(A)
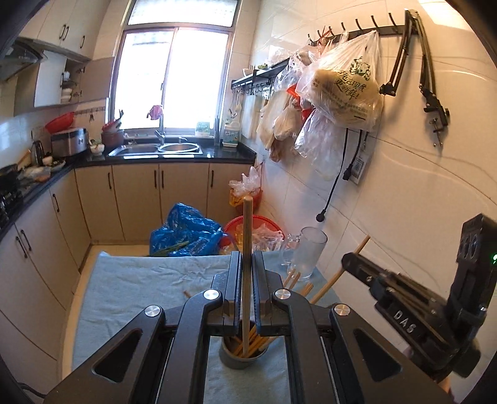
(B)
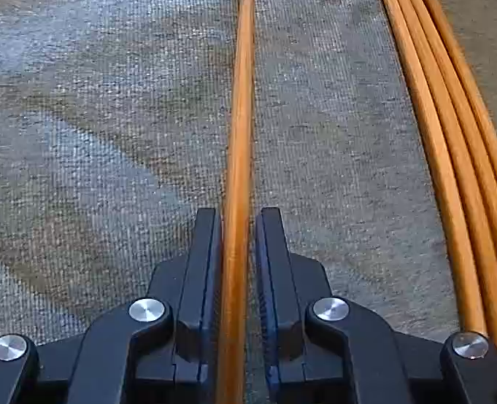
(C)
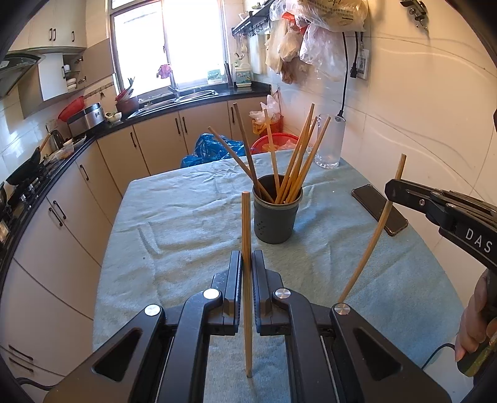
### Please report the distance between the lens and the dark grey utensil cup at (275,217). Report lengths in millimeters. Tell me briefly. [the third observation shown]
Roughly 297 mm from the viewpoint.

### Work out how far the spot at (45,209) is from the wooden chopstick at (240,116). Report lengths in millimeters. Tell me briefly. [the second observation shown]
67 mm

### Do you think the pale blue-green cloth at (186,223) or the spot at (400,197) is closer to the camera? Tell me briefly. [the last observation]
That's the spot at (400,197).

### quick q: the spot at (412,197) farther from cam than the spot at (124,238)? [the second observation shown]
Yes

